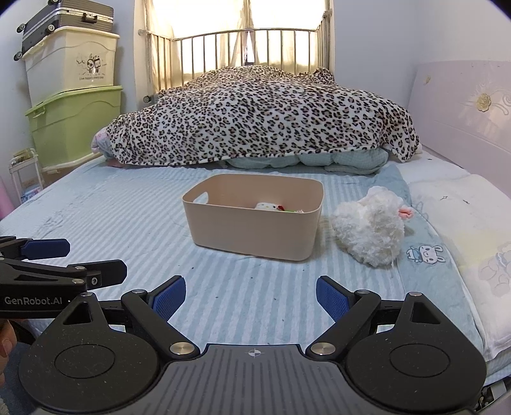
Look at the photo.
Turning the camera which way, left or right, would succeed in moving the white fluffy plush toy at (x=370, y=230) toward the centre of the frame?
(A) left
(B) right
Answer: B
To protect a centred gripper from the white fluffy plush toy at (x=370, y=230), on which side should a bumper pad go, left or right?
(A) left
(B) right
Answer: B
